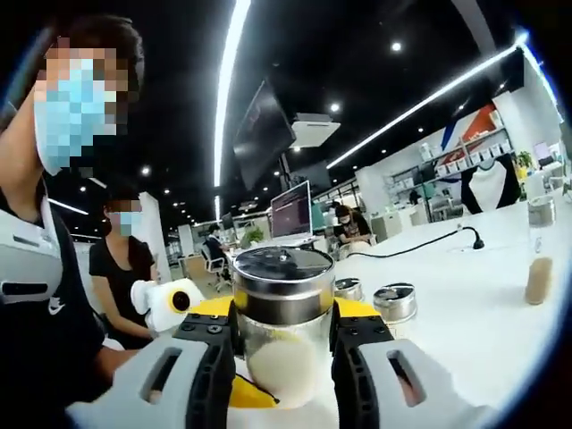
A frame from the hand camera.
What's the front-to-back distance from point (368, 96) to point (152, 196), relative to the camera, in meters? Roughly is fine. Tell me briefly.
Roughly 2.0 m.

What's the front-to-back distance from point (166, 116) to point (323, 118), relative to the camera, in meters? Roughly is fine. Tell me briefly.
Roughly 0.6 m.

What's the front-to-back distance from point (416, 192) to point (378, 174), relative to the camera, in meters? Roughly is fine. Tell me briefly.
Roughly 1.1 m.

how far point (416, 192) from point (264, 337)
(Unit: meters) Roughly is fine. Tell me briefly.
Best guess: 5.8 m.

